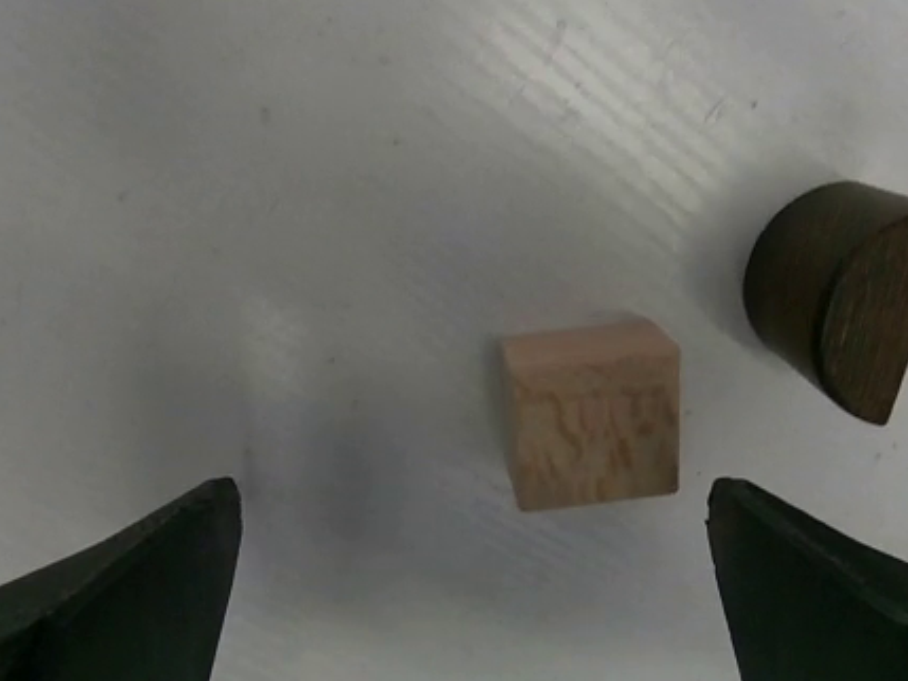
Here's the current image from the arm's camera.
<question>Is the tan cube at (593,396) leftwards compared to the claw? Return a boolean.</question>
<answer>false</answer>
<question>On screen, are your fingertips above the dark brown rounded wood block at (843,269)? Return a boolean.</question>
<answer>false</answer>
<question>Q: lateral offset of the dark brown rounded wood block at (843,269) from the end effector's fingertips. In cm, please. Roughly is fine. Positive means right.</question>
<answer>+5</answer>
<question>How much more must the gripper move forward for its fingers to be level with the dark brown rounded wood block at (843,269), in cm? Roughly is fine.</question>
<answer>1</answer>
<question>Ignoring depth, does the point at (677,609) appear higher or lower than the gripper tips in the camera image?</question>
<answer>lower</answer>
